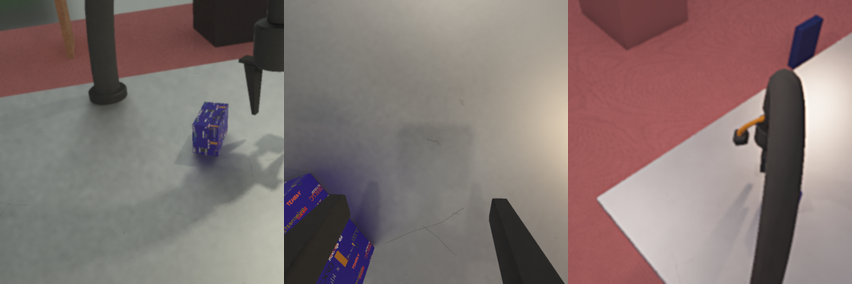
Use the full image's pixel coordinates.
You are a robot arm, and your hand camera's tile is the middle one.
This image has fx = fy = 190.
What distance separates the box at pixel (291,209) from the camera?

0.108 meters.

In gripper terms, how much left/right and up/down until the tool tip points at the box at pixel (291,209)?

Left: 0.076 meters / down: 0.020 meters.

